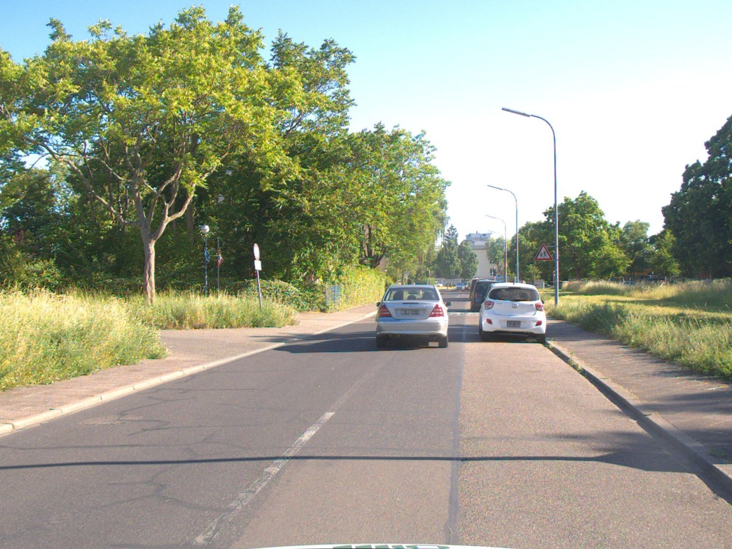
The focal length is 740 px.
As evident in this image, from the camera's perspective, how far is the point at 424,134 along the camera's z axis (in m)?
60.0

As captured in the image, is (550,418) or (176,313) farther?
(176,313)

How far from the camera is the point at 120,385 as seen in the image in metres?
11.6

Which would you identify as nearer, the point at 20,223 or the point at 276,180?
the point at 276,180

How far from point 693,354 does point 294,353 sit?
8.63 m

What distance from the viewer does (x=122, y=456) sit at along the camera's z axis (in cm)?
682

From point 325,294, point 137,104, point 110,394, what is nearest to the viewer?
point 110,394

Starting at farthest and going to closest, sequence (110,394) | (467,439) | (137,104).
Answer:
(137,104) → (110,394) → (467,439)

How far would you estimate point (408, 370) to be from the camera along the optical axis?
1304 centimetres

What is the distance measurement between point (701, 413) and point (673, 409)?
0.40 meters

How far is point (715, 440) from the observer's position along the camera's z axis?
7015 mm

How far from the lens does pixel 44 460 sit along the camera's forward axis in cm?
691

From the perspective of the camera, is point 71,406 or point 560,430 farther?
point 71,406

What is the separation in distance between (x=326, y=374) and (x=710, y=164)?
6355cm

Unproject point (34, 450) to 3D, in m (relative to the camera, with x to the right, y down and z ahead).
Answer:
(-3.28, 1.67, 7.28)

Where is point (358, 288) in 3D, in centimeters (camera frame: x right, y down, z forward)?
(-50, 86, 4832)

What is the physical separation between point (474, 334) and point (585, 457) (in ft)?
53.9

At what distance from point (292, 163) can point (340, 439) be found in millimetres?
29015

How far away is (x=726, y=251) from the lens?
245 ft

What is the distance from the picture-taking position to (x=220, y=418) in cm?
867

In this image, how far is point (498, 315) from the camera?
19.3m

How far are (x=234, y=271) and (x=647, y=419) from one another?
97.7 feet

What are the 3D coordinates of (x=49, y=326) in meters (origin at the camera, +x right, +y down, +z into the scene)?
(-6.30, 0.98, 14.58)
